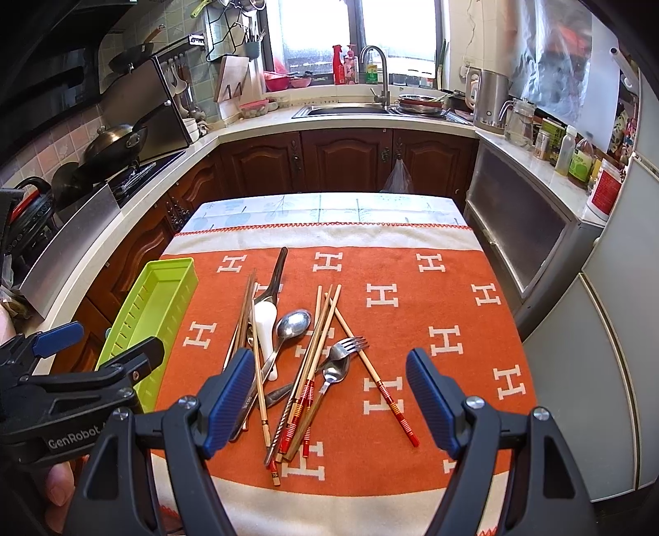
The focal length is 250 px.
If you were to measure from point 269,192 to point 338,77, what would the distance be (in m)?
0.827

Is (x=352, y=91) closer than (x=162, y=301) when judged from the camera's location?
No

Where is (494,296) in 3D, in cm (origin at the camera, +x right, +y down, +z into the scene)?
(26.4, 2.0, 34.5)

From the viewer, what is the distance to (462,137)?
2.617 feet

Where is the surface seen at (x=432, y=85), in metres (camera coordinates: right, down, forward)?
(0.608, -1.186, 1.061)

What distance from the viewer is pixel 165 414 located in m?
0.067

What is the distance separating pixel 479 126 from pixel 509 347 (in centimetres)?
101.9

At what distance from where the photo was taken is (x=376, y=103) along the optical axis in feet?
3.603

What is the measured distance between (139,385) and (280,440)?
0.618ft

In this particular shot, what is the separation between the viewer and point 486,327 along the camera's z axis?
1.019 ft

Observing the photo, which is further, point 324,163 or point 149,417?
point 324,163

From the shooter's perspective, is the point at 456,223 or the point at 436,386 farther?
the point at 456,223

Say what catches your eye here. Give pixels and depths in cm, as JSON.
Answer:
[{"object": "grey appliance", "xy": [527, 231], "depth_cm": 57.5}, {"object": "chopsticks", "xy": [313, 371], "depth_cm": 27.9}, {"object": "fork", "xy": [346, 346], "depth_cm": 29.3}]

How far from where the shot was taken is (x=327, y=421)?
24.9cm

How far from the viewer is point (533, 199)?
524 millimetres

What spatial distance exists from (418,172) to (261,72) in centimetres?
106.9

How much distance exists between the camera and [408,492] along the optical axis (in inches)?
7.27

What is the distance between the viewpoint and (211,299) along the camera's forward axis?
376mm
